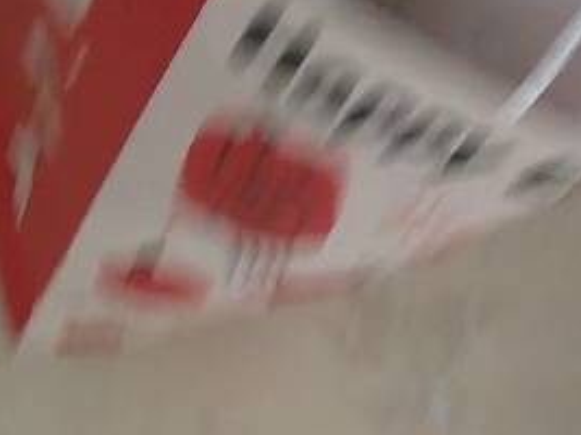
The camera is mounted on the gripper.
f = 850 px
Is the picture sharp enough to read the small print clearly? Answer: No, it's too blurry.
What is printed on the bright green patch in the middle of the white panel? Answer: The patch is red, not green, and its markings are too blurred to read.
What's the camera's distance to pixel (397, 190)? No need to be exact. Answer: That's 220 millimeters.
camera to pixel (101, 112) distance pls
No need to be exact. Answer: It's about 243 millimeters away.
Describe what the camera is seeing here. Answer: The view is heavily blurred and shows a red and white printed object, possibly packaging, at a tilt. Its white side has a row of dark marks and some red patches, and a plain beige surface lies below it.
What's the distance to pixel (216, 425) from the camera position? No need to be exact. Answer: Somewhere near 396 millimeters.
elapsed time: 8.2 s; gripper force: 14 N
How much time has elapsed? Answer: 8.2 s
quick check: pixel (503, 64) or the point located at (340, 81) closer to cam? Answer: The point located at (340, 81), by the look of it.
